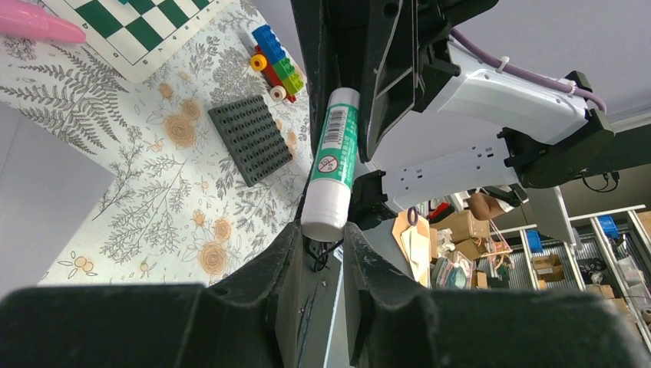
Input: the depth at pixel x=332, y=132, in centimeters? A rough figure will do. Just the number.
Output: 16
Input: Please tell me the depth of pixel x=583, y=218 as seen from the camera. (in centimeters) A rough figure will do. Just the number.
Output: 371
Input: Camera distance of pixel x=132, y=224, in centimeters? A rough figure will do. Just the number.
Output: 35
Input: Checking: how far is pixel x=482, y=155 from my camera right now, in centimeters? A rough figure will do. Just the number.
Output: 47
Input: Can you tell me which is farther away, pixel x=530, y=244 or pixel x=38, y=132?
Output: pixel x=530, y=244
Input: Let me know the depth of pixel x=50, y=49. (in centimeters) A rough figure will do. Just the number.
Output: 33
